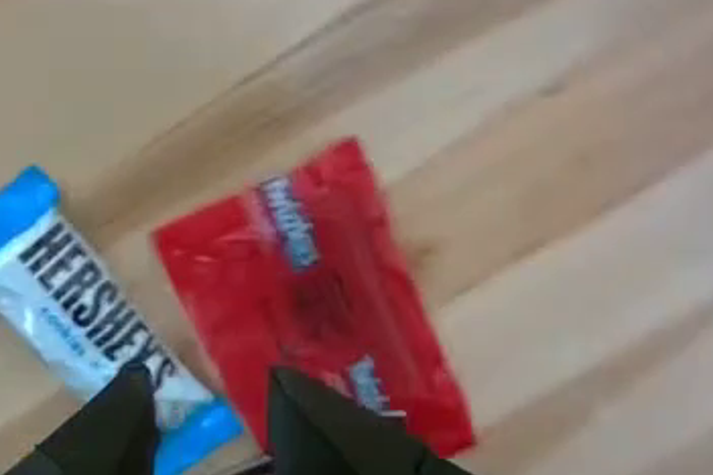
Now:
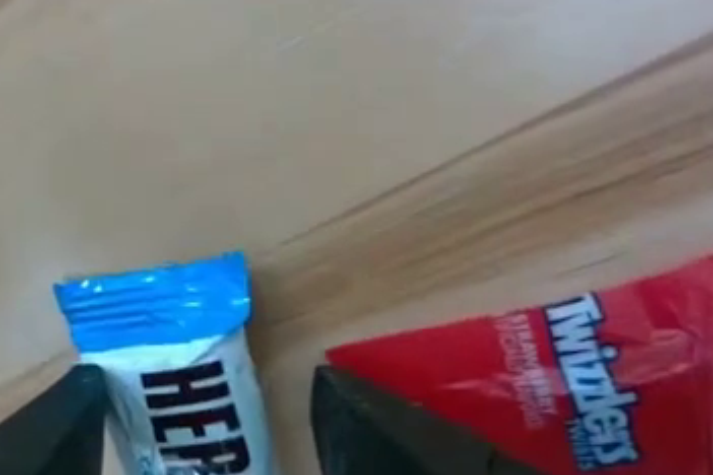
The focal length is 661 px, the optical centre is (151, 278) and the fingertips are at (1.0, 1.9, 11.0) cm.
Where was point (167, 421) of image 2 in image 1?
[48, 273]
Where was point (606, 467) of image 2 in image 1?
[307, 268]
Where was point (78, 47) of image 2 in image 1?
out of view
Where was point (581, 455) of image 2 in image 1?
[294, 263]
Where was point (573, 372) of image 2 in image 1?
[281, 217]
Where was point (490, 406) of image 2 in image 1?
[243, 245]
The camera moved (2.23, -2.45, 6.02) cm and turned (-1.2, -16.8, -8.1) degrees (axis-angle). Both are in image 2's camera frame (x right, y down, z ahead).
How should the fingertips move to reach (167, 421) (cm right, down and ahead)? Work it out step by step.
Same point in image 1: (48, 273)
Lens distortion: small
Corrected for the turn = (48, 273) rotated by (1.2, 16.8, 8.1) degrees = (245, 258)
Shift in y = 258 − 421 = -163 px
Pixels from centre = 258 − 278 = -20 px
Depth = (focal length × move down − pixels from centre × move ahead) ÷ shift = (661 × (-2.45) − (-20) × 6.02) ÷ (-163) = (-1619.45 − (-120.4)) ÷ (-163) = -1499.05 ÷ (-163) = 9.2 cm
Right of the camera = (x − centre x) × depth ÷ focal length = (167 − 151) × 9.2 ÷ 661 = 0.2 cm
Down from the camera = (y − centre y) × depth ÷ focal length = (421 − 278) × 9.2 ÷ 661 = 2.0 cm
Offset = (right, down, depth) − fingertips = (0.2, 2.0, 9.2) − (1.0, 1.9, 11.0) = (-0.8, 0.1, -1.8) cm
Between the fingers? yes
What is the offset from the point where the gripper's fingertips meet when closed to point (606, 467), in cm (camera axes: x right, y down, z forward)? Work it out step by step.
Same point in image 1: (307, 268)
Lens distortion: small
Corrected for the turn = (307, 268) rotated by (1.2, 16.8, 8.1) degrees = (534, 292)
Shift in y = 292 − 467 = -175 px
Pixels from centre = 292 − 278 = 14 px
Depth = (focal length × move down − pixels from centre × move ahead) ÷ shift = (661 × (-2.45) − 14 × 6.02) ÷ (-175) = (-1619.45 − 84.28) ÷ (-175) = -1703.73 ÷ (-175) = 9.7 cm
Right of the camera = (x − centre x) × depth ÷ focal length = (606 − 151) × 9.7 ÷ 661 = 6.7 cm
Down from the camera = (y − centre y) × depth ÷ focal length = (467 − 278) × 9.7 ÷ 661 = 2.8 cm
Offset = (right, down, depth) − fingertips = (6.7, 2.8, 9.7) − (1.0, 1.9, 11.0) = (5.7, 0.9, -1.3) cm
Between the fingers? no
